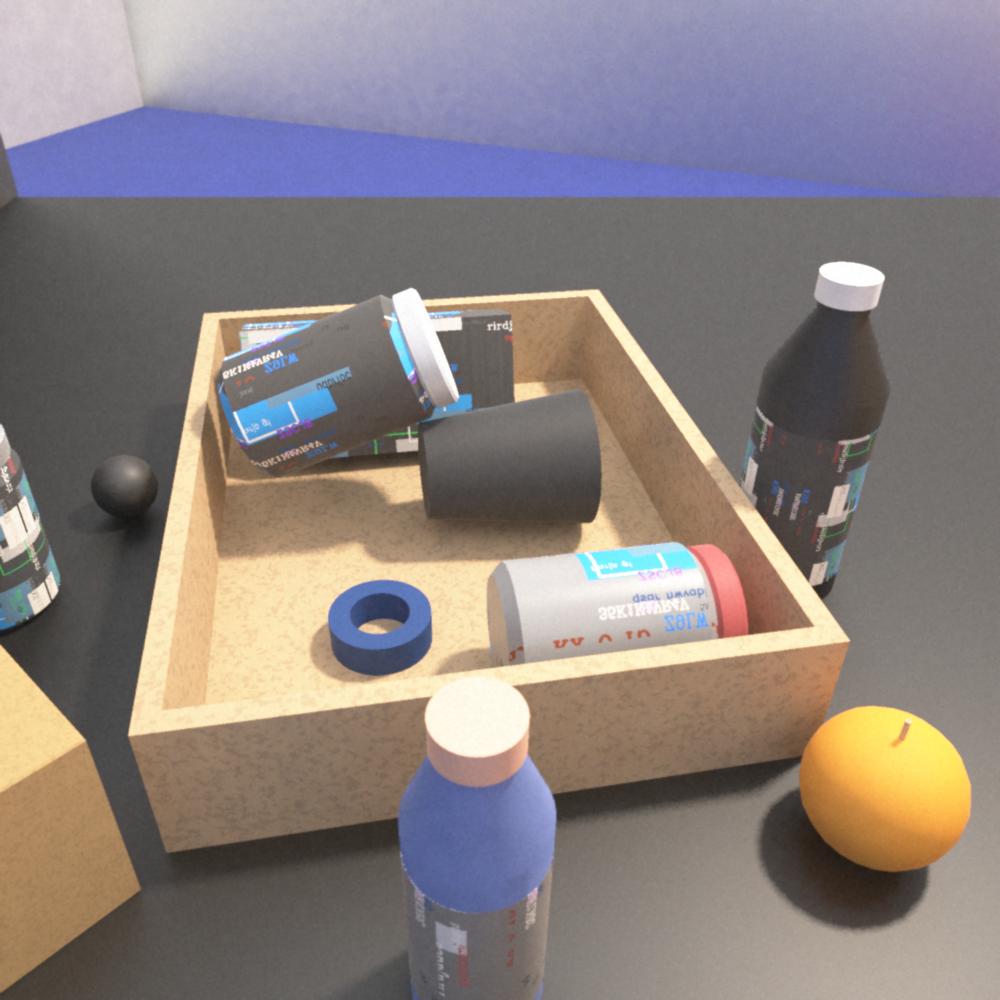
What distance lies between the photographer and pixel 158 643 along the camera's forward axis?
390 millimetres

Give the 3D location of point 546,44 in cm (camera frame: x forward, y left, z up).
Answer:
(357.0, -18.2, 178.4)

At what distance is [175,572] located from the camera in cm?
42.8

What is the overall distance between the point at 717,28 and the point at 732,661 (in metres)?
3.52

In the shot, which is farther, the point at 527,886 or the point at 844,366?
the point at 844,366

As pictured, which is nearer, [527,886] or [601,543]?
[527,886]

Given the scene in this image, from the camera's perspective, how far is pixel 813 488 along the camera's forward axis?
1.576ft

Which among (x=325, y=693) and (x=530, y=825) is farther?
(x=325, y=693)

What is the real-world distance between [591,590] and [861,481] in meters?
0.17

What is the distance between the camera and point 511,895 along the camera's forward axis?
277 mm

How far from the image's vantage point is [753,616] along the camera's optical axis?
1.530 feet

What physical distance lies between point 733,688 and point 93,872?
27.1cm

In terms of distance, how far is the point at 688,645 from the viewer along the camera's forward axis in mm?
393

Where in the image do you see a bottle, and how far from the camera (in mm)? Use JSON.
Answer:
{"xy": [819, 423], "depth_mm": 459}

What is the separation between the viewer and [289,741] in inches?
14.45

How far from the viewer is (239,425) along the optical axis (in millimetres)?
513

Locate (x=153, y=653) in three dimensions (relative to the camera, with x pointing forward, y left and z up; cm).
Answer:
(38.5, 14.6, -6.5)

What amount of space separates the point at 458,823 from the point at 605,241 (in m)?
0.86
